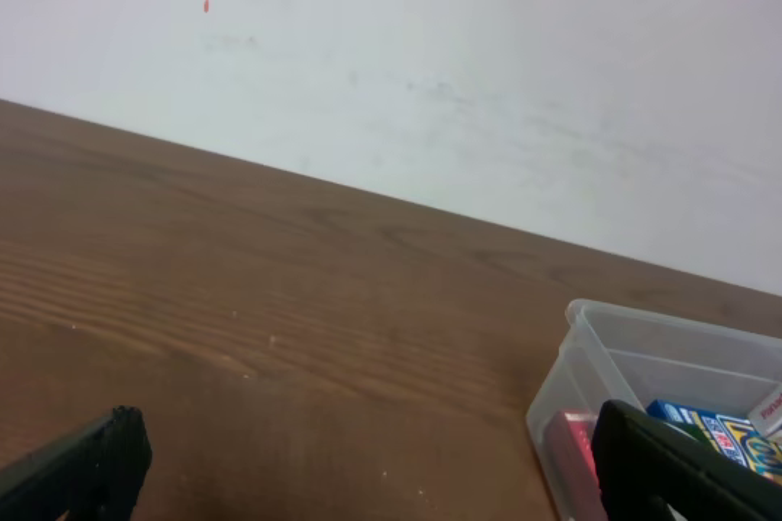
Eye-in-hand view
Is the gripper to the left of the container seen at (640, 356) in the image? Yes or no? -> Yes
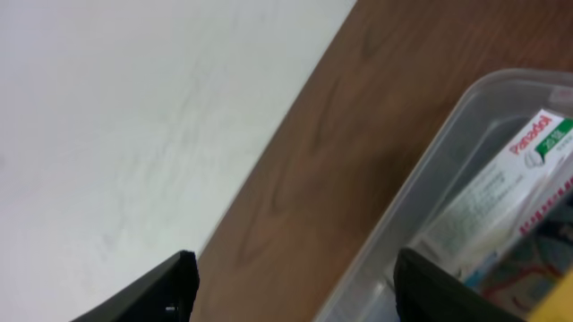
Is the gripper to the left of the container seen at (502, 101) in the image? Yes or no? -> Yes
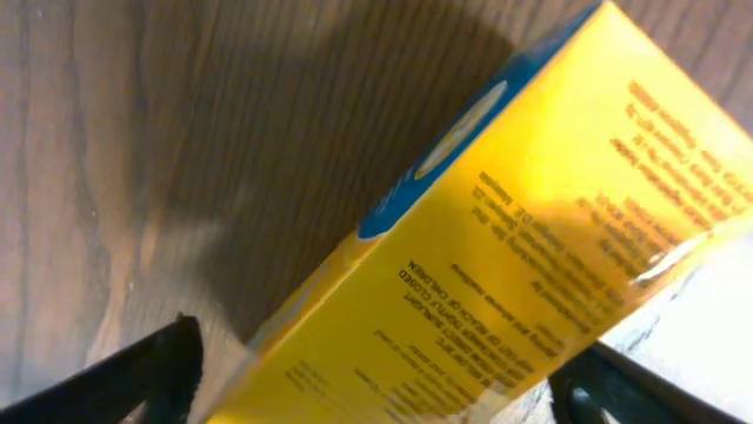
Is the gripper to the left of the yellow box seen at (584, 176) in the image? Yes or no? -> Yes
